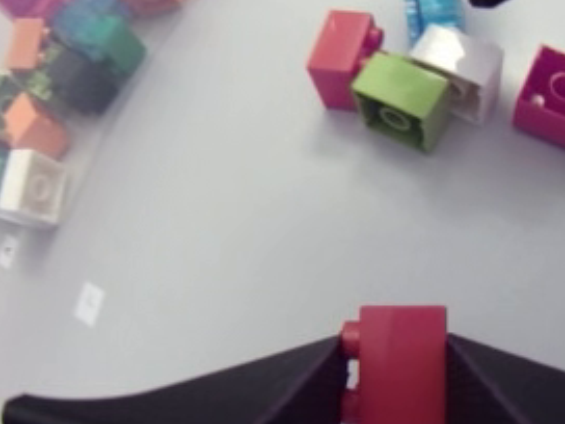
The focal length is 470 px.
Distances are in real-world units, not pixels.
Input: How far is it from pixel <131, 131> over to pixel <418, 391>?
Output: 7.9 in
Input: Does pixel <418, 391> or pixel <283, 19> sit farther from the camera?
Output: pixel <283, 19>
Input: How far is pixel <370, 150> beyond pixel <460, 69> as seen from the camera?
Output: 1.4 in
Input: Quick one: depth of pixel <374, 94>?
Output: 6.5 in
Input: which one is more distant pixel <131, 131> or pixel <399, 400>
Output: pixel <131, 131>
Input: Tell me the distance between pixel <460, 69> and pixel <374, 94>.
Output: 1.3 in
